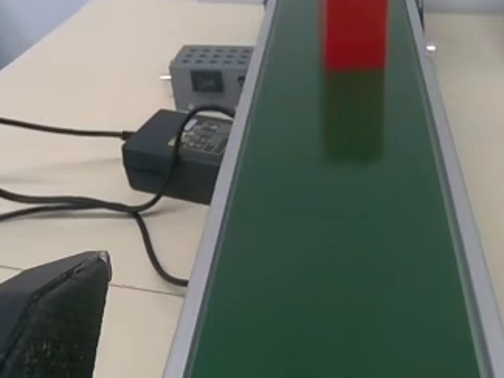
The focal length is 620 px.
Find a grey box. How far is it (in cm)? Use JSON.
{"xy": [207, 72], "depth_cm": 44.8}
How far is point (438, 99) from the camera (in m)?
0.31
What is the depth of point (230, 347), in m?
0.19
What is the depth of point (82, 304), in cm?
8.9
